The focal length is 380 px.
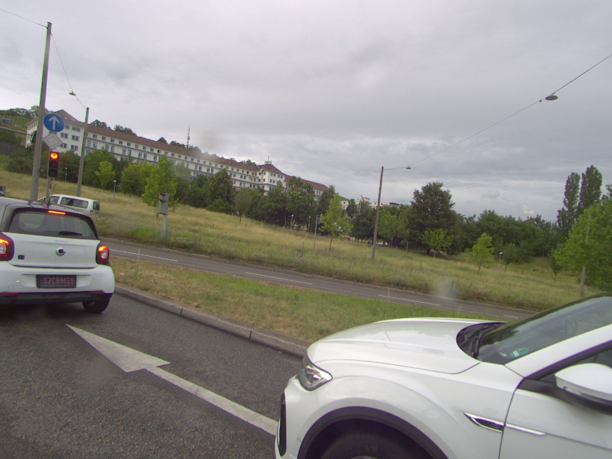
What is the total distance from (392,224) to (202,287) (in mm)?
61234

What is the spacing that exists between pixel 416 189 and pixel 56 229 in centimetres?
7622

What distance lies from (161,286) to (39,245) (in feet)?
11.6

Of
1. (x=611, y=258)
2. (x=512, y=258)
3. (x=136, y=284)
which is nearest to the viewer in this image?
(x=136, y=284)

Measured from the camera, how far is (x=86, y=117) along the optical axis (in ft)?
135

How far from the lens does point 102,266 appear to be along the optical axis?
5664mm

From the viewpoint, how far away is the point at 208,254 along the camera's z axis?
20.9m

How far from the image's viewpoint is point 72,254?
17.2 feet

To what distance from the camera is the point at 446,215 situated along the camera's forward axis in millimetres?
74198

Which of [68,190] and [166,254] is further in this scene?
[68,190]

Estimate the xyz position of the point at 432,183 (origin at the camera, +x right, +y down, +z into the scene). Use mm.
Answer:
(26177, -9193, 77111)

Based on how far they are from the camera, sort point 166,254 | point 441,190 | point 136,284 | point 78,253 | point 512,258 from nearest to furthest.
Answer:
point 78,253 → point 136,284 → point 166,254 → point 512,258 → point 441,190

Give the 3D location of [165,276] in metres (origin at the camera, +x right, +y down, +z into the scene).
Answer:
(-3.82, 1.23, 10.40)

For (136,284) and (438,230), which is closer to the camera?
(136,284)

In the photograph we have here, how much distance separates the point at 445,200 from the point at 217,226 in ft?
150

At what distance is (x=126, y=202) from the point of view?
6465 centimetres

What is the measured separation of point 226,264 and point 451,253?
2519 inches

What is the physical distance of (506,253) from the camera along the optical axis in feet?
225

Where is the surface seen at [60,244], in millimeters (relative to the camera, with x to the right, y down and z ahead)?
(-3248, 199, 5137)

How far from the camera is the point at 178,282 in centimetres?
939

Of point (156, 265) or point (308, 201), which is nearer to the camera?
point (156, 265)

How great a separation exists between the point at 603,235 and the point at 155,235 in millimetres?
29798

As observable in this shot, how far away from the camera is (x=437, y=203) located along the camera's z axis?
7495 centimetres
